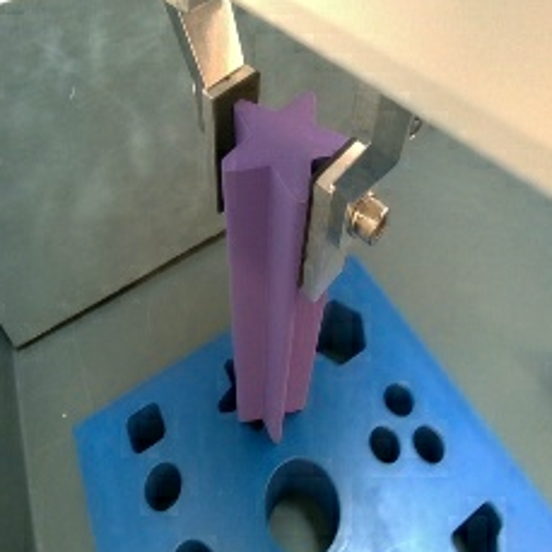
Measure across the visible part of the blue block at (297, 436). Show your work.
Actual size ≈ 26.3 cm
Opposite edges: (75, 436), (492, 436)
Size in the image = 492 − 75 = 417 px
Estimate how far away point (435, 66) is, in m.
0.064
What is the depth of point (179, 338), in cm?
34.0
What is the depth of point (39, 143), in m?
0.333
